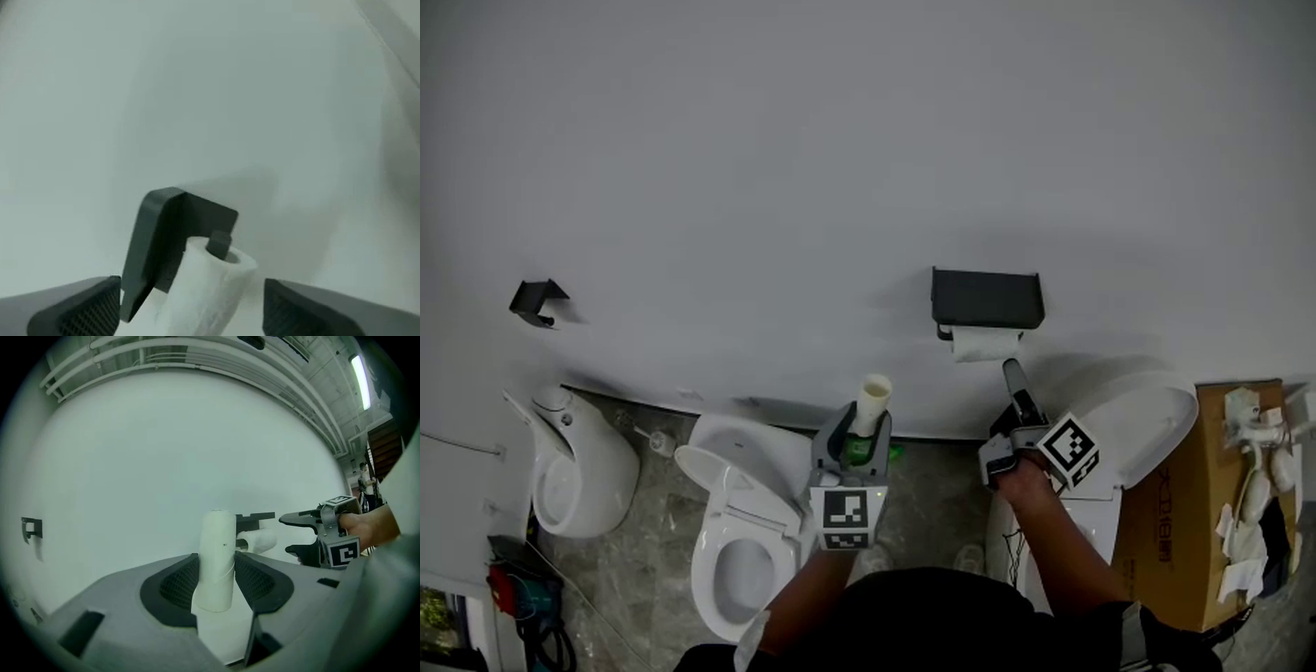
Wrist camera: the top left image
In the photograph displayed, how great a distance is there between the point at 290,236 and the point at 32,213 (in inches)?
20.45

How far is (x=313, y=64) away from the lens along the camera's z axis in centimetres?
22.8

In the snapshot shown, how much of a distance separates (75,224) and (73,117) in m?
0.203

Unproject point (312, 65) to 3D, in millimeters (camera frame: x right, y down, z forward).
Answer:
(152, -153, 228)

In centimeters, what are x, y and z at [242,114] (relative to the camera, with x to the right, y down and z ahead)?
(4.5, -7.2, 23.6)

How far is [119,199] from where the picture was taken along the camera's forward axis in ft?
0.800

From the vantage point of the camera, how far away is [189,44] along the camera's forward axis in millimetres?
247

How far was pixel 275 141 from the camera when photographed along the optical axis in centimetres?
23.1

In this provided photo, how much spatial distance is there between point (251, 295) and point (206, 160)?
0.213 meters

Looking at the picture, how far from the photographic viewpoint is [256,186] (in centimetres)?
22.9

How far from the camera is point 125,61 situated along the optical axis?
0.255 meters

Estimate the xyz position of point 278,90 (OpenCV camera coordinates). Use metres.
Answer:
(0.097, -0.108, 0.232)

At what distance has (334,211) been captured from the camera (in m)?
0.218

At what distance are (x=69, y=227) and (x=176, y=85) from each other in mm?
318

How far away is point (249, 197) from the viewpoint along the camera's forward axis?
22.9 centimetres

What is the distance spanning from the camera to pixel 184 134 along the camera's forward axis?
24.0 cm

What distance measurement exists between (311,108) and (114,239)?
358mm

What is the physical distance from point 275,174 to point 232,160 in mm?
61
